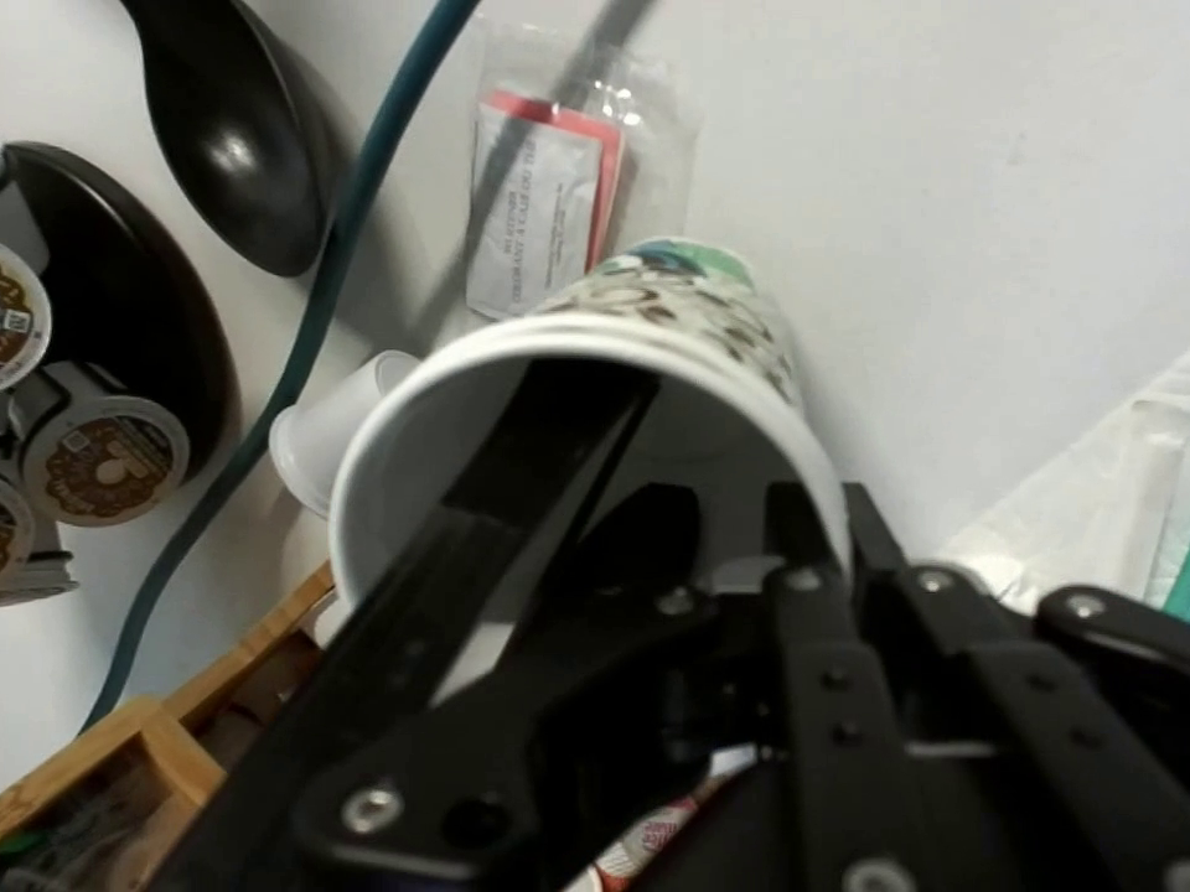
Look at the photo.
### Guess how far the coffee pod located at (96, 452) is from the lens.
30.6 cm

